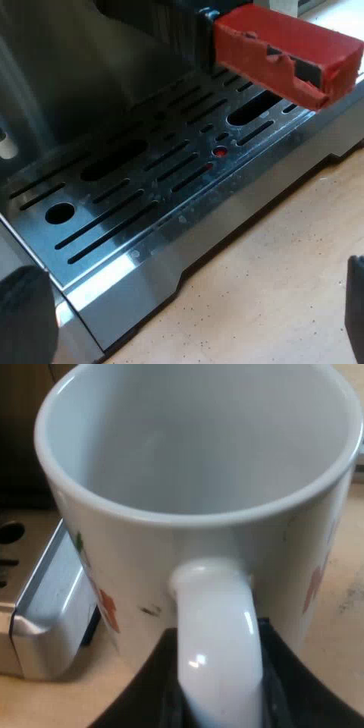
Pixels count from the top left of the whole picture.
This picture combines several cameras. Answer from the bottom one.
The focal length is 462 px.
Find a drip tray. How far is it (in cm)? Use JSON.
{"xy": [43, 607], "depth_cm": 26.0}
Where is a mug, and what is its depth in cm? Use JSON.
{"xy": [202, 509], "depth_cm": 18.6}
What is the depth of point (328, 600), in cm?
31.1
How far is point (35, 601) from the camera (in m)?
0.261
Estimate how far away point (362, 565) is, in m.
0.327
